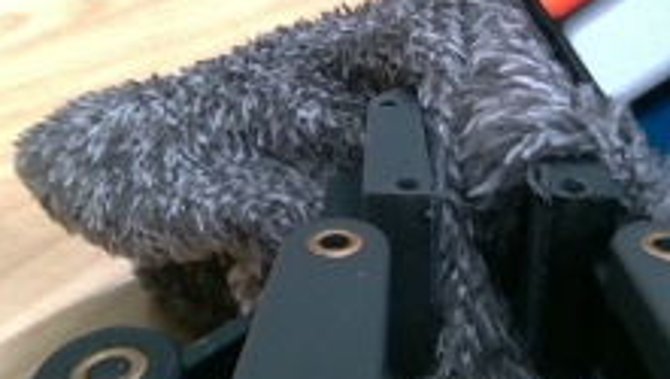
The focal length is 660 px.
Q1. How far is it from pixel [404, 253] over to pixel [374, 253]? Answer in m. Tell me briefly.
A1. I'd say 0.010 metres.

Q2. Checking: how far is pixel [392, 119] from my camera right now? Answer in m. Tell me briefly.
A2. Roughly 0.096 metres.

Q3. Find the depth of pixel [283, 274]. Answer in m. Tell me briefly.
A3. Its depth is about 0.069 metres.

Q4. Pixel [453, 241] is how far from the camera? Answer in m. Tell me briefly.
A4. Pixel [453, 241] sits about 0.089 metres away.

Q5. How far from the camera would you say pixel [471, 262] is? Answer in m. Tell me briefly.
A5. Pixel [471, 262] sits about 0.089 metres away.

